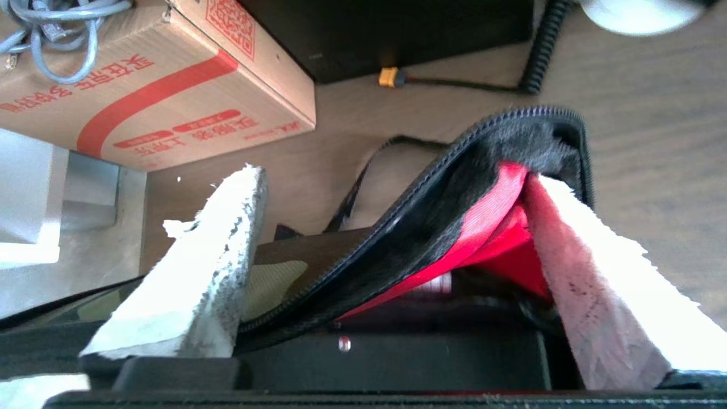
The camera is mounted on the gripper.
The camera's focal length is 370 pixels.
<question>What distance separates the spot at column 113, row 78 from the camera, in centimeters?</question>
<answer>I'd say 33.2 cm.</answer>
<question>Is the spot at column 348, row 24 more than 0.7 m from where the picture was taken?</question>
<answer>nope</answer>
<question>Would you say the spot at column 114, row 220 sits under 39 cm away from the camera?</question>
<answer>nope</answer>
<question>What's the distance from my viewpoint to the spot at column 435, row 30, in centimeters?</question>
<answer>Somewhere near 37.3 cm.</answer>
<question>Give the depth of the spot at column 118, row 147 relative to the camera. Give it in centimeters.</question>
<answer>Approximately 47.8 cm.</answer>
